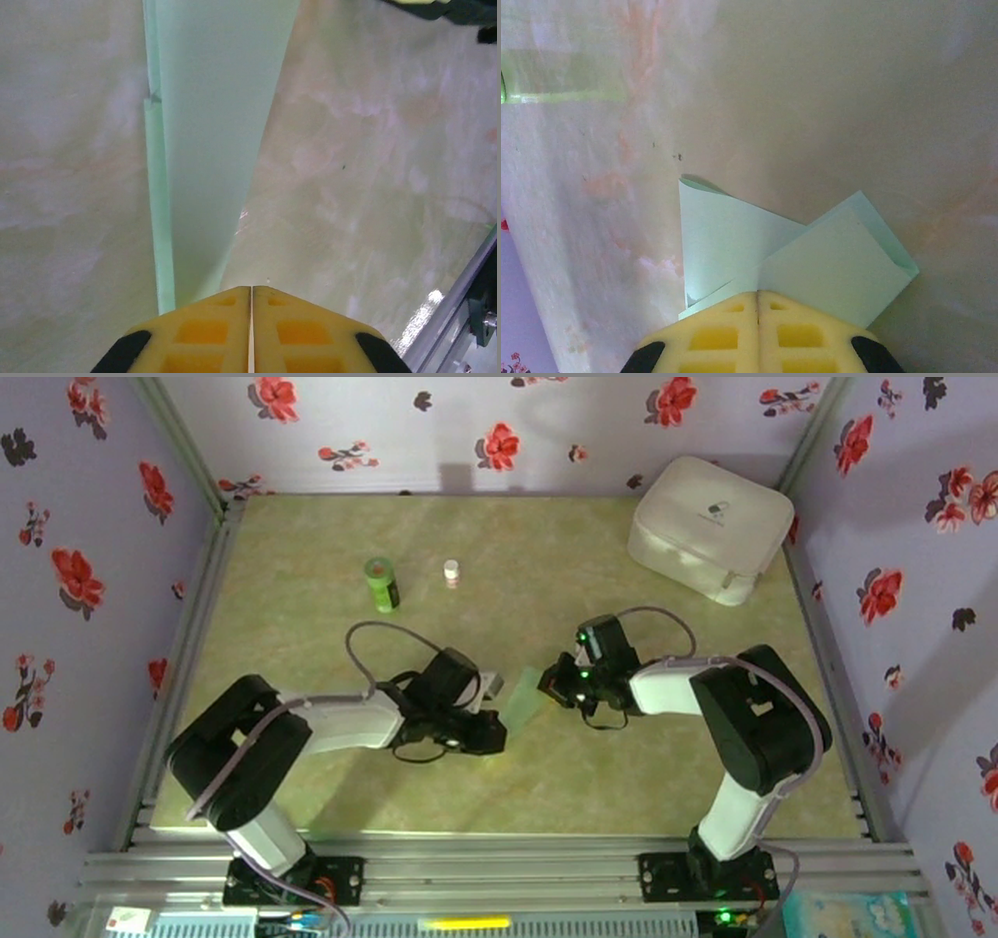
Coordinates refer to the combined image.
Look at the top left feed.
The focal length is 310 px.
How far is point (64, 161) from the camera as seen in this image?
0.073 meters

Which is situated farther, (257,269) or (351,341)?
(257,269)

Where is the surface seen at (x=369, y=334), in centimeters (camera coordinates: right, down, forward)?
(2.5, 3.1, 6.4)

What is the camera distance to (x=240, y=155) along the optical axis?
10.3 centimetres

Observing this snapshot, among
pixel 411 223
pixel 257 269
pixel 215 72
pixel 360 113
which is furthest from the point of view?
pixel 411 223

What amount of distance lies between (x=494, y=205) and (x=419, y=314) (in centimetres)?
15.2

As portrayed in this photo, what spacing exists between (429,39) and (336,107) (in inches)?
3.57

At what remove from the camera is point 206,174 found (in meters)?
0.096

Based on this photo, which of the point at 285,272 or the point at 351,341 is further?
the point at 285,272

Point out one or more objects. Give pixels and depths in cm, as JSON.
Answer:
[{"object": "half-folded paper plane", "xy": [209, 117], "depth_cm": 9.5}]

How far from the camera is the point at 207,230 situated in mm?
99

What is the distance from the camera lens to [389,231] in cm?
17.0

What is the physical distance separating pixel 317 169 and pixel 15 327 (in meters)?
0.108

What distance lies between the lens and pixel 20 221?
69mm

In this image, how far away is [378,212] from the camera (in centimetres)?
16.0

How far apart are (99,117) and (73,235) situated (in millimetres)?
30

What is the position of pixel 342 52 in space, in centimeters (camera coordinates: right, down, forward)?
(4.0, -5.6, 12.7)

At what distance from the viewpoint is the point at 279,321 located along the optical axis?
0.228 ft
